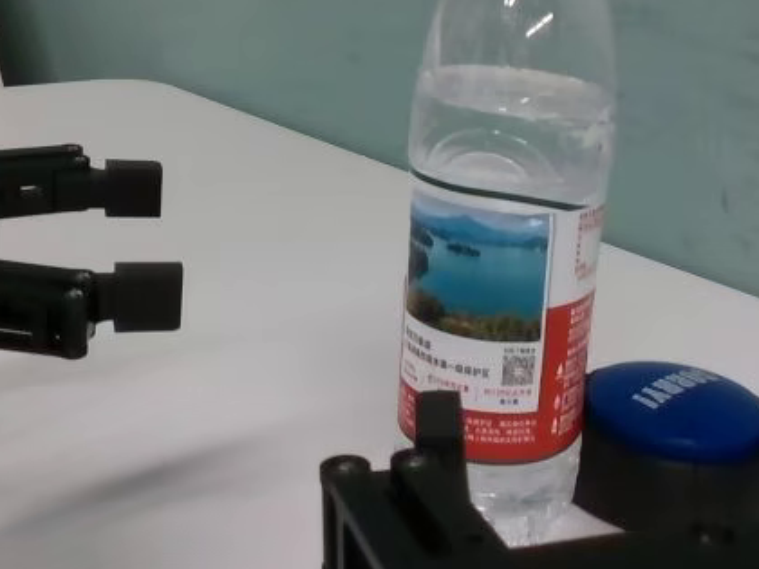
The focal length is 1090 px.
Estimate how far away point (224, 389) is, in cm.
46.9
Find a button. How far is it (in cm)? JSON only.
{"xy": [682, 430], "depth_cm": 37.7}
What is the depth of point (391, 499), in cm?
13.8
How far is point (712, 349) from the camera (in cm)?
51.5
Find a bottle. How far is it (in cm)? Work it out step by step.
Position in the image: (503, 188)
Edge pixels: (411, 170), (605, 190)
Size in pixels = √((605 - 411)² + (190 - 170)²) = 195 px
Real size ≈ 5.9 cm
Distance = focal length × real size / size in pixels = 1090 × 5.9 / 195 = 33.0 cm
